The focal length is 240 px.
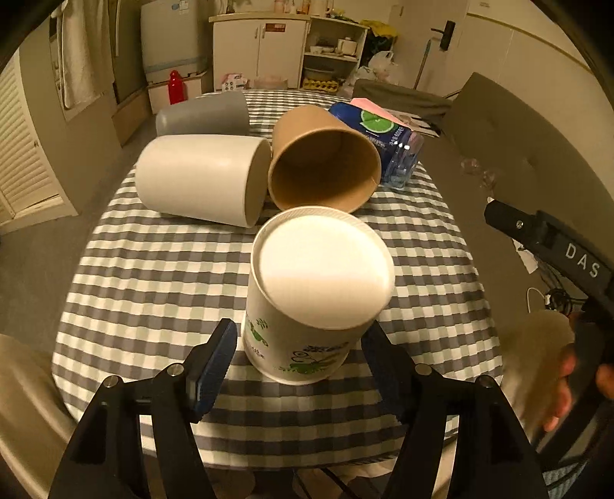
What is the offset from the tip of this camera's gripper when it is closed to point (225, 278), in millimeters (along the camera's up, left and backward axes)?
(24, 50, -31)

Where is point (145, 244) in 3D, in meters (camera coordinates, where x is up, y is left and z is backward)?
(0.015, 0.128, -0.169)

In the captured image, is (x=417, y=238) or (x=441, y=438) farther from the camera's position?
(x=417, y=238)

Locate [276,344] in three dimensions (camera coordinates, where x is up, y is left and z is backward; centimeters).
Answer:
(-3.3, 0.8, -9.1)

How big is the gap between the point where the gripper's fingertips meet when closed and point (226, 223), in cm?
8.9

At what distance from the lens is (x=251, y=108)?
0.335 meters

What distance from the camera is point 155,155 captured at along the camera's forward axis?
0.455ft

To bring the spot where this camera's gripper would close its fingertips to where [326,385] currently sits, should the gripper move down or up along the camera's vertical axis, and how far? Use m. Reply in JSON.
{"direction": "down", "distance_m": 0.039}

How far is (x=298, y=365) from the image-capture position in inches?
3.91

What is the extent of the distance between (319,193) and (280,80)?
1654 mm

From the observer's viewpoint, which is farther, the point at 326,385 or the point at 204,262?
the point at 204,262

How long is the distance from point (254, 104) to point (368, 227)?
1.263 feet

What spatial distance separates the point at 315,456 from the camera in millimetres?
102

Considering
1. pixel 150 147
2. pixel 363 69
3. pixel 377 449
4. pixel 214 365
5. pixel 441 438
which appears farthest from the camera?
pixel 363 69

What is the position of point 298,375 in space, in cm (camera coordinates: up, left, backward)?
(-5.8, -0.1, -11.1)

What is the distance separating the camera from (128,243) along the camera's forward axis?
0.166 m

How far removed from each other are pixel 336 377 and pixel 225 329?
77mm

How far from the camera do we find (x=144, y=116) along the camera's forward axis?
51.93 inches

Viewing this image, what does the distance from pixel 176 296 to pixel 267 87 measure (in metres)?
1.721

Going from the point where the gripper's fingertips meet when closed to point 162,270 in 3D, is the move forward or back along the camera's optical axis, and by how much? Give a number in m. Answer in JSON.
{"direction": "forward", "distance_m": 0.027}

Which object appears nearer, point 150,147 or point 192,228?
point 150,147

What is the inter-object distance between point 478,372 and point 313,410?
139 mm

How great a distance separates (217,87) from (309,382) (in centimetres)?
210.8

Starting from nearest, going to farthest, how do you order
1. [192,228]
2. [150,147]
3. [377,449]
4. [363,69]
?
[377,449] < [150,147] < [192,228] < [363,69]

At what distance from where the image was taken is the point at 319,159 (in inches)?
8.99

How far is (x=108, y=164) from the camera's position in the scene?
3.242ft

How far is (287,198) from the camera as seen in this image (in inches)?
7.59
